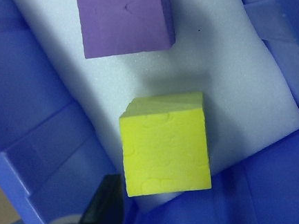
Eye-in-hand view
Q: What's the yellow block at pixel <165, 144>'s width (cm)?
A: Something like 6.0 cm.
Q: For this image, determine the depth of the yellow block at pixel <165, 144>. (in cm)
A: Close to 22.3 cm.
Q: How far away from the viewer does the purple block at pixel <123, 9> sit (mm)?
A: About 209 mm from the camera.
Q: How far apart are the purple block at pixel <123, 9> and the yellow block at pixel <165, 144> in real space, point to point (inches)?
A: Estimated: 3.8 in.
